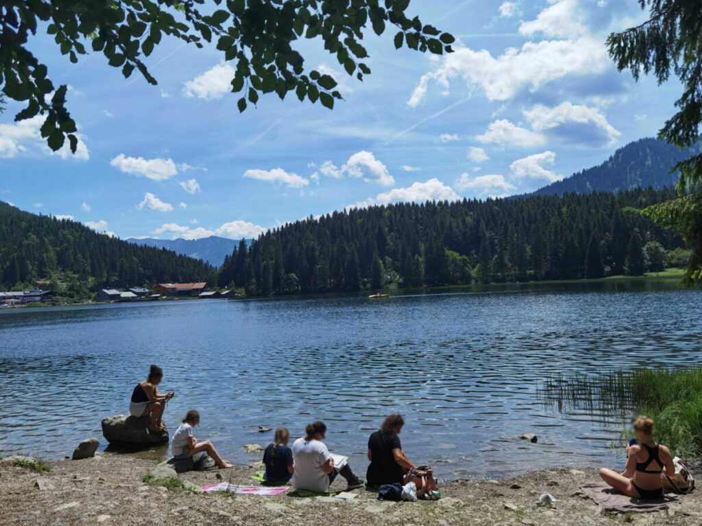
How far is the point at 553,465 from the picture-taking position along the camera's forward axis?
1413 centimetres

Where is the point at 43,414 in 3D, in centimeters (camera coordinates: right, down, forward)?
(-1403, 692, 2419)

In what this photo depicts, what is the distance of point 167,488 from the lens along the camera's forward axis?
1028cm

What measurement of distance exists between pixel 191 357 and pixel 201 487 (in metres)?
32.7

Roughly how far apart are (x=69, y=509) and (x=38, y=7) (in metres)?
7.38

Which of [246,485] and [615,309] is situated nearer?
[246,485]

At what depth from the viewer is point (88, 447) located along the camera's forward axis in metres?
16.8

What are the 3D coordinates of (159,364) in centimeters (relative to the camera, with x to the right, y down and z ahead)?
(-1439, 765, 3972)

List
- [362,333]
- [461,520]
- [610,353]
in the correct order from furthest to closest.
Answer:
[362,333] > [610,353] > [461,520]

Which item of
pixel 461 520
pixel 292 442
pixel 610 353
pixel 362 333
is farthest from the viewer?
pixel 362 333

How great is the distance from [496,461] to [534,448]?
1635mm

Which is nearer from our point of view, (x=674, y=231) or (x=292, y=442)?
(x=674, y=231)

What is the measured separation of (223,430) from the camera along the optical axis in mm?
19859

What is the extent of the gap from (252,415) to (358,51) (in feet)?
63.0

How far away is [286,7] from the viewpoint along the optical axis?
450cm

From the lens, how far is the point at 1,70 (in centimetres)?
455

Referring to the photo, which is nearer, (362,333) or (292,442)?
(292,442)

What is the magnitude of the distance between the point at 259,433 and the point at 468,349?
22376 millimetres

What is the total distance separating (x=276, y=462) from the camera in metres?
13.1

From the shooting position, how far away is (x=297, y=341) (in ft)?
167

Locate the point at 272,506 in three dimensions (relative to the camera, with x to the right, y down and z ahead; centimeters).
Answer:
(-134, 416, 905)

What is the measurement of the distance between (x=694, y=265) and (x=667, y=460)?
5.74m

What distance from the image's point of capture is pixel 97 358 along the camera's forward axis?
149 feet
